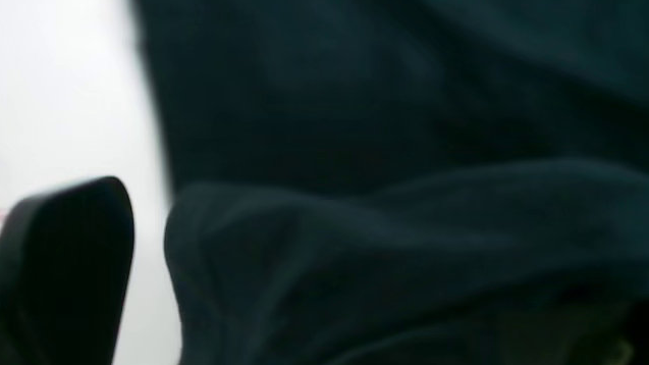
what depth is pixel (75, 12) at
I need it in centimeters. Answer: 25.0 cm
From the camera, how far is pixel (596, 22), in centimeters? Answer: 19.7 cm
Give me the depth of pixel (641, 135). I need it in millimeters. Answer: 189 mm
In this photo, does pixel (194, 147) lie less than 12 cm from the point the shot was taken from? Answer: no
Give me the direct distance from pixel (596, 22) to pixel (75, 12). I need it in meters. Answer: 0.209 m
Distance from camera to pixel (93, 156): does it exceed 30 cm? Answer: no
